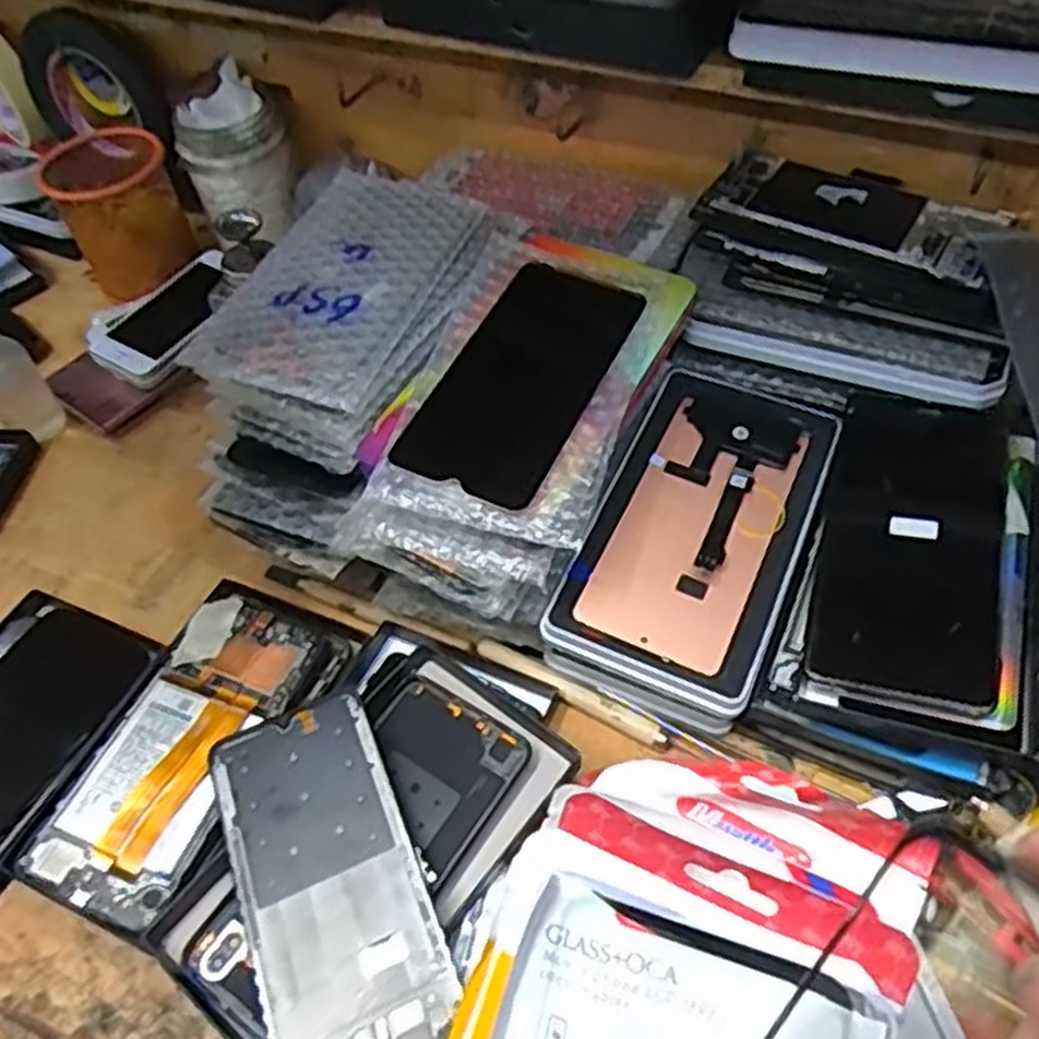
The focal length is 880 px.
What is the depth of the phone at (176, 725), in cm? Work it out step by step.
Edge pixels: (291, 608), (74, 910)
Real span parallel to the image plane ~ 18.4 cm
Apparent span = sqrt((291 - 74)**2 + (910 - 608)**2) = 372 px
Distance = focal length * real span / apparent span = 880 * 18.4 / 372 = 43.5 cm
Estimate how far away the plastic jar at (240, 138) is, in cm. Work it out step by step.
Edge pixels: (208, 89), (280, 238)
Real span parallel to the image plane ~ 11.8 cm
Apparent span = sqrt((280 - 208)**2 + (238 - 89)**2) = 165 px
Distance = focal length * real span / apparent span = 880 * 11.8 / 165 = 62.9 cm
